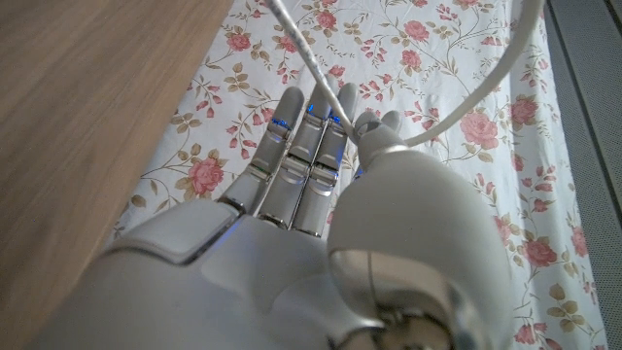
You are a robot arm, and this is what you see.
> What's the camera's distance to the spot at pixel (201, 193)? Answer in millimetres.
roughly 363 mm
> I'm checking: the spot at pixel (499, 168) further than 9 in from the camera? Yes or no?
yes
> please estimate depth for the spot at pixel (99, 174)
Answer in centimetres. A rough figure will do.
roughly 27 cm
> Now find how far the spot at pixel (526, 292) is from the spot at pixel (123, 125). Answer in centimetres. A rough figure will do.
roughly 68 cm
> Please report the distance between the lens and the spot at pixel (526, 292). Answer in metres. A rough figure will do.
roughly 0.38 m
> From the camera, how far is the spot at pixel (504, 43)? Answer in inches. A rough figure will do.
roughly 22 in
